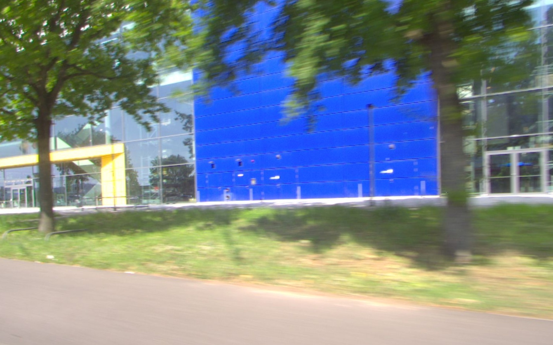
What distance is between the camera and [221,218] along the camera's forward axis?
13012mm

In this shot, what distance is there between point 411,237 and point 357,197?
1496 centimetres

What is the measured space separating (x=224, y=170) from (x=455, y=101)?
72.6ft

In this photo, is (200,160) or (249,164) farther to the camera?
(200,160)

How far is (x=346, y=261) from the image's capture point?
7.24m

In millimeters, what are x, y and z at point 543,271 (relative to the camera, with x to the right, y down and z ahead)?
(4070, 1465, 5902)

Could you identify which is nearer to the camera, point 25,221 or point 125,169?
point 25,221

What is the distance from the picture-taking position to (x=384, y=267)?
271 inches

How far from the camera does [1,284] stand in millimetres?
6060

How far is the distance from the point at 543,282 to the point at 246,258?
484cm

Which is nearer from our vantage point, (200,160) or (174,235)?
(174,235)

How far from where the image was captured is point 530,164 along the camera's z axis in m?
20.2

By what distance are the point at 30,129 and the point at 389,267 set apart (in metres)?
11.2

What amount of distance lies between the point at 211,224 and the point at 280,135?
14.4 m

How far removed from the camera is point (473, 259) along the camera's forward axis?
21.5ft

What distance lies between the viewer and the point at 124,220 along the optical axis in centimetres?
1459

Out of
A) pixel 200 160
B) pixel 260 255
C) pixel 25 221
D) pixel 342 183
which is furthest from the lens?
pixel 200 160

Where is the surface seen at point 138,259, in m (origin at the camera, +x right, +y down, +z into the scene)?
(-2.77, 1.68, 7.44)

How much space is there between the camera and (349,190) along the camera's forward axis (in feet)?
78.4

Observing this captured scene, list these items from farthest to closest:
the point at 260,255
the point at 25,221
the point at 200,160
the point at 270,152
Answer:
the point at 200,160 → the point at 270,152 → the point at 25,221 → the point at 260,255

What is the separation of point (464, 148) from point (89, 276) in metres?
6.93

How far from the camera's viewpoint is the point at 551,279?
18.6 ft

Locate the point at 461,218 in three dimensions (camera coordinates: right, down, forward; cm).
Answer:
(319, 77, 669)
